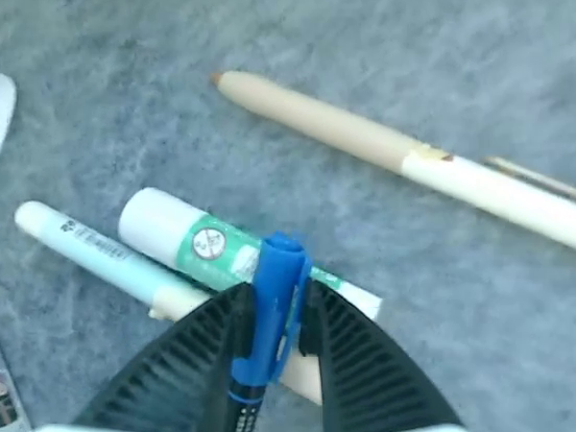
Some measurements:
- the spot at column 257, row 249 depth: 14.4 centimetres
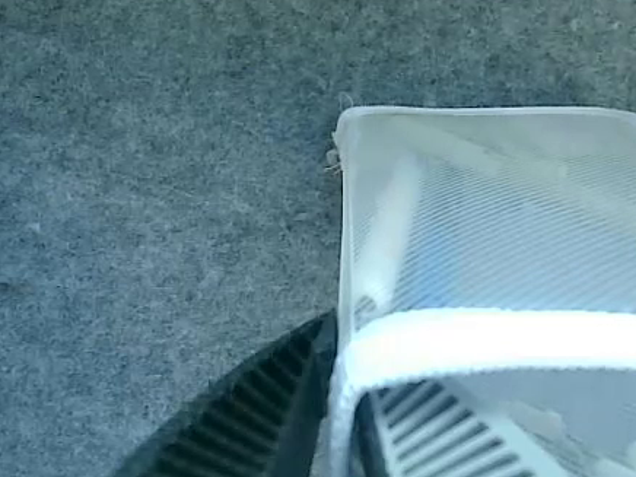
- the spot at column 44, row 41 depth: 28.4 centimetres
